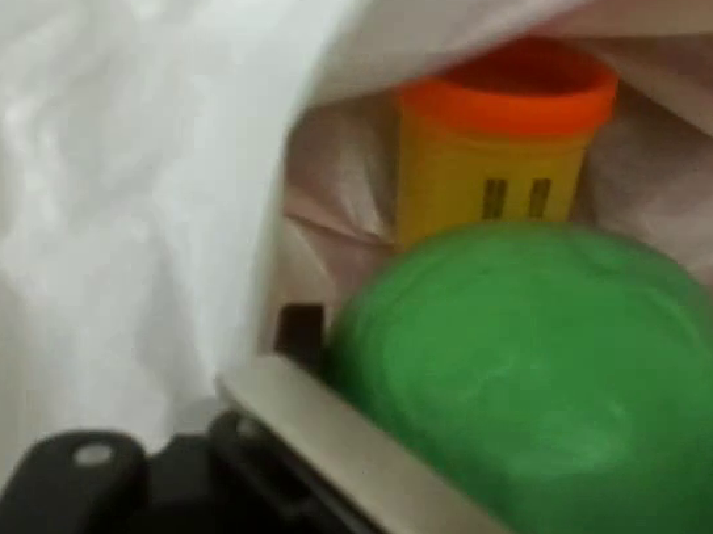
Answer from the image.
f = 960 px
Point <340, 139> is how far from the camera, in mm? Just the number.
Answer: 224
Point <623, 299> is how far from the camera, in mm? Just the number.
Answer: 136
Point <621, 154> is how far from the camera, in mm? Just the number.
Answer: 235
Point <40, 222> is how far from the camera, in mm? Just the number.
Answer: 164
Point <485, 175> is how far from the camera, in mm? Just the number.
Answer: 190
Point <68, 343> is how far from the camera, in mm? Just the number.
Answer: 164
